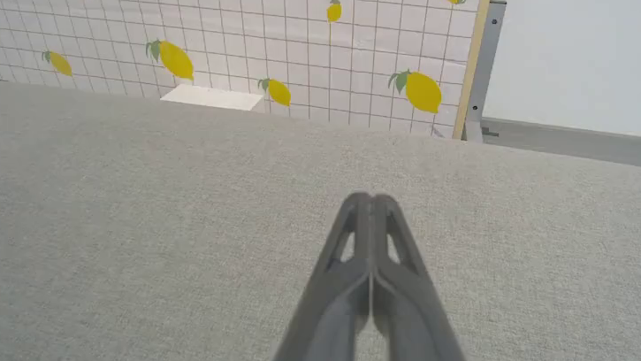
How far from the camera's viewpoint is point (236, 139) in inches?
16.15

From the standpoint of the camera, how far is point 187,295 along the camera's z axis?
26.9 centimetres

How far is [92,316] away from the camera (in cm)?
25.9

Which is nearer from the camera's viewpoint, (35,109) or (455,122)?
(35,109)

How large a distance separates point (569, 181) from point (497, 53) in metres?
0.662

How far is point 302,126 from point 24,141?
0.833ft

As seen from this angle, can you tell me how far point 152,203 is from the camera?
33.4cm

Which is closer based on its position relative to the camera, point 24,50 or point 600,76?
point 600,76

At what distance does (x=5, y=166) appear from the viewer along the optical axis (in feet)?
1.236

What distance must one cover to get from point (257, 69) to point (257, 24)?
9.8cm

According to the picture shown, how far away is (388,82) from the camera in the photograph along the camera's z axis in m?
0.871

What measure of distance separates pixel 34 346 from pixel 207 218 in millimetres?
122

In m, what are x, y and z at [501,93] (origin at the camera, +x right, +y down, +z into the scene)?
(0.430, -0.206, 0.995)

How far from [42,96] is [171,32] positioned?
49.9 cm

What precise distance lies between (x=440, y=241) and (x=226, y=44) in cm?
75.6

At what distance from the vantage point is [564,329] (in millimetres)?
252

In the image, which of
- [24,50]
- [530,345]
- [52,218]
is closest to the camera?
[530,345]

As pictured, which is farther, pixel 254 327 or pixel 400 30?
pixel 400 30

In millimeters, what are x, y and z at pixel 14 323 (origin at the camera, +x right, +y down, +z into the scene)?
(-171, 80, 255)

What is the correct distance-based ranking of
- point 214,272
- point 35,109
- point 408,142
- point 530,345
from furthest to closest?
point 35,109
point 408,142
point 214,272
point 530,345

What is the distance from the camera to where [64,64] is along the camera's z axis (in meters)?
1.076

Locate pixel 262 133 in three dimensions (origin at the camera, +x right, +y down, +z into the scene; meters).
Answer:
(-0.055, -0.045, 0.422)

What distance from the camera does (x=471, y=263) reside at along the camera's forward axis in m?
0.292
